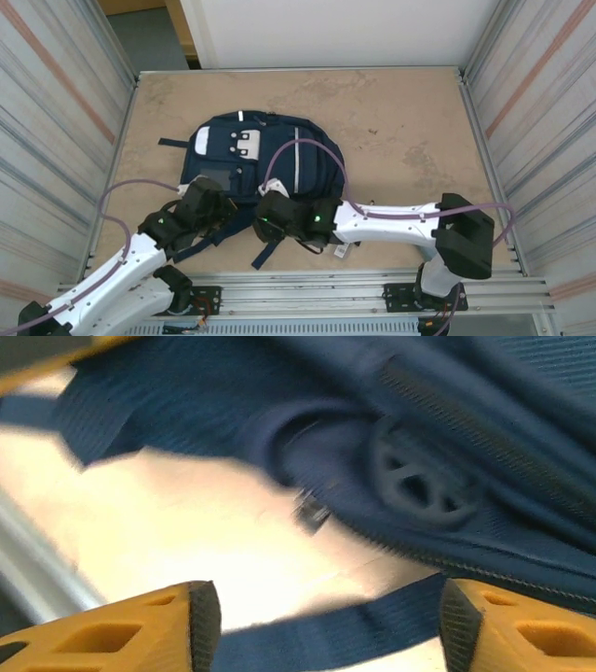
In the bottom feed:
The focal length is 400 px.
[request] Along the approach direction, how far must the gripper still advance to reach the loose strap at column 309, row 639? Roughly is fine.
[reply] 6 centimeters
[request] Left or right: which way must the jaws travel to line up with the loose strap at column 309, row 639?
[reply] left
